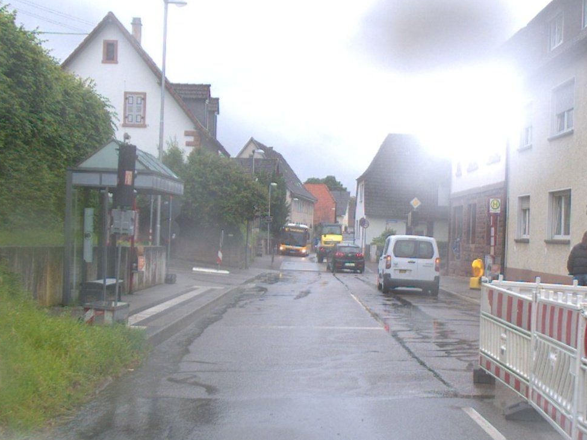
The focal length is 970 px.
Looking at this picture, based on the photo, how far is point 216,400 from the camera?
31.6 ft

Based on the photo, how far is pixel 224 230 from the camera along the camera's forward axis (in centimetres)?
4742

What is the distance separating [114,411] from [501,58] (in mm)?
29519

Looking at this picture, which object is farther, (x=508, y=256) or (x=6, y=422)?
(x=508, y=256)

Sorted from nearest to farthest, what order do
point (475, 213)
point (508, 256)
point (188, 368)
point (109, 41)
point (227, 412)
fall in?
point (227, 412) → point (188, 368) → point (508, 256) → point (475, 213) → point (109, 41)

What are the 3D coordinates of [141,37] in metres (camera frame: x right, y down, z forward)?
(-8.28, -9.50, 53.81)

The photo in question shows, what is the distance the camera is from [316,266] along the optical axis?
50932mm

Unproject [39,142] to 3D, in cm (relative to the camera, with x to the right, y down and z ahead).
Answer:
(-574, -167, 2235)

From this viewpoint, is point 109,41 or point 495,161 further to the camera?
point 109,41

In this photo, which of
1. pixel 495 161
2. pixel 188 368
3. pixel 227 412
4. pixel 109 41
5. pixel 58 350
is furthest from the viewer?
pixel 109 41

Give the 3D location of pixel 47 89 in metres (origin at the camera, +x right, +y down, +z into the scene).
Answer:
(-5.37, -2.71, 21.57)

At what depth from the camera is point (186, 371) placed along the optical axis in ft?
39.2

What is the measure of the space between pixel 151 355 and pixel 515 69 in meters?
27.4

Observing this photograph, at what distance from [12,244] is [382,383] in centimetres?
851

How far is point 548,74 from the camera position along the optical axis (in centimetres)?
2898

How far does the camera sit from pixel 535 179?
3025 cm

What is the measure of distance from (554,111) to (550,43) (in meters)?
4.71

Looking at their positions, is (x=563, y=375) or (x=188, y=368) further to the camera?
(x=188, y=368)

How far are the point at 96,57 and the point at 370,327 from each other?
34762mm

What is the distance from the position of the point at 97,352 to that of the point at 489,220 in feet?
93.2

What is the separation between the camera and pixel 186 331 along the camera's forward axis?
663 inches

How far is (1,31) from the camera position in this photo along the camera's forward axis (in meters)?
18.4

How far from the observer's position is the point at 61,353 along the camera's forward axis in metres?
10.4
